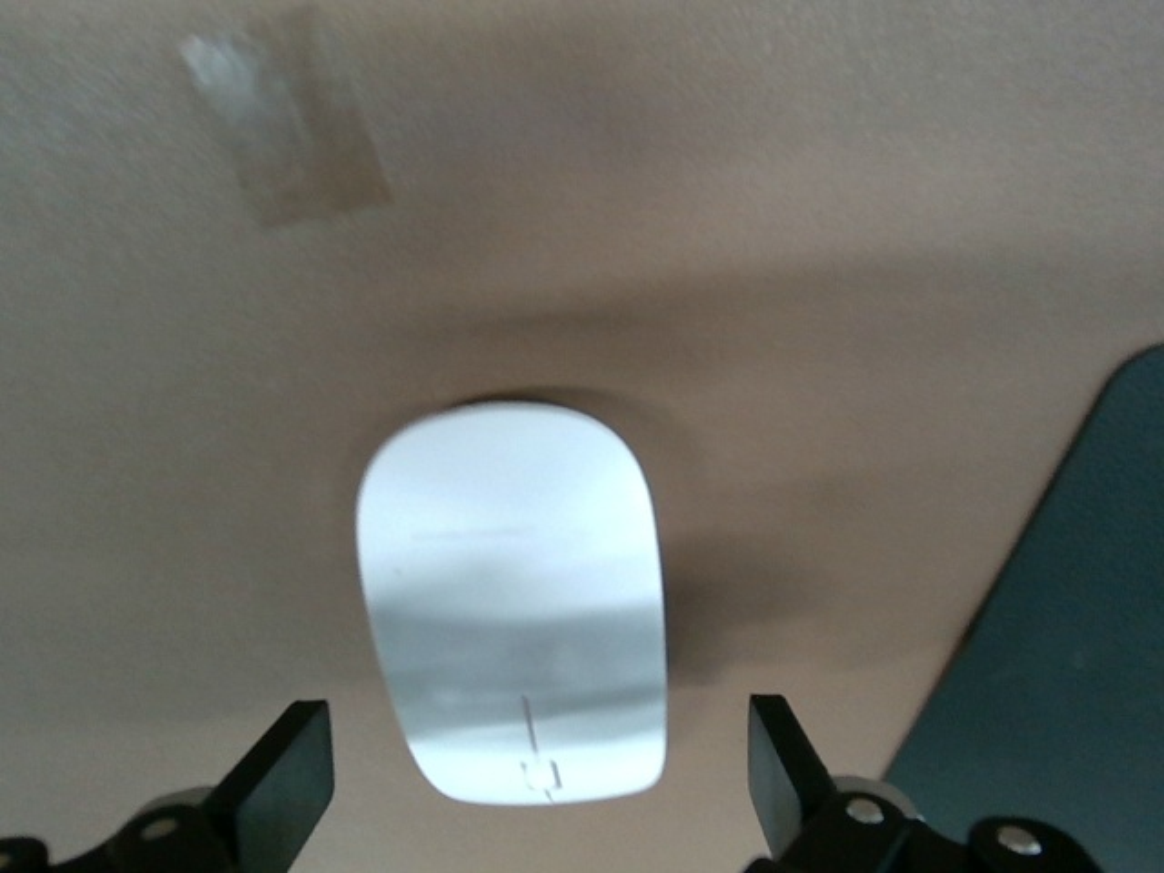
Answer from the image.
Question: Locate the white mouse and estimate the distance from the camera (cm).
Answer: (513,601), 14.0 cm

